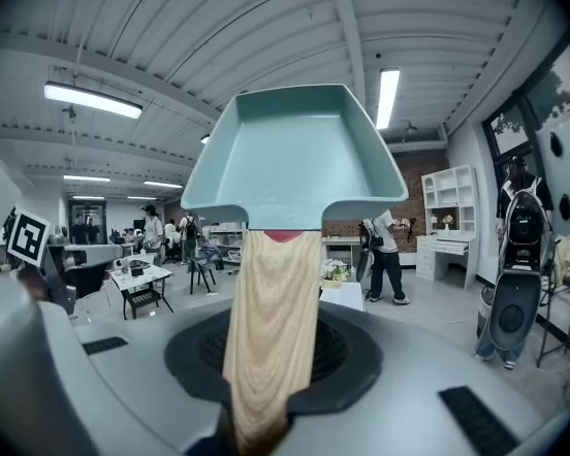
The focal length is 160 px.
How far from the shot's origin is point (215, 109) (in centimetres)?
185.6

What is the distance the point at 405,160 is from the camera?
9.309ft

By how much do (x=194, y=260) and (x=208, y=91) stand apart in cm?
262.3

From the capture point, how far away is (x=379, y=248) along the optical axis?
1.828 m

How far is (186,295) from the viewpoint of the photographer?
2.441m

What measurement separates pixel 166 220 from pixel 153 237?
206.77 inches

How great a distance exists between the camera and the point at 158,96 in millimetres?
1181

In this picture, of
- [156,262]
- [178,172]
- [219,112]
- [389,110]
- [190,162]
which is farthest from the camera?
[178,172]

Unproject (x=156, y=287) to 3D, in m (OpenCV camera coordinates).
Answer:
(-2.708, 1.295, 2.634)

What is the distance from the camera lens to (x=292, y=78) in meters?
1.483

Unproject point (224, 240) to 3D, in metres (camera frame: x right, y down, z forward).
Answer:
(-1.760, 0.385, 4.373)

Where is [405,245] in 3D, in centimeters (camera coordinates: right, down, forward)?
(266.8, 39.4, 301.6)

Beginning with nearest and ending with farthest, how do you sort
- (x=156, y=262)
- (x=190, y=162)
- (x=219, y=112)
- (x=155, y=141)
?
(x=219, y=112)
(x=155, y=141)
(x=156, y=262)
(x=190, y=162)

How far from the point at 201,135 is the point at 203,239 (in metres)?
3.415

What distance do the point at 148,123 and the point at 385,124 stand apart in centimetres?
381.7

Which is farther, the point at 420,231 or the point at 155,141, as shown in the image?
the point at 420,231

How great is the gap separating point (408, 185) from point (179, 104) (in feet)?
14.283

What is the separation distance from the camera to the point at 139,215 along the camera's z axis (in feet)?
18.199

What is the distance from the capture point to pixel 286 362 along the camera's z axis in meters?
0.072

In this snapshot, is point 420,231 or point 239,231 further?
point 239,231

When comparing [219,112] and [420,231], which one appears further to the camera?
[420,231]

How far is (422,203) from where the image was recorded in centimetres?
278.3

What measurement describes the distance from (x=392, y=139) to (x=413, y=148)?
0.539 m
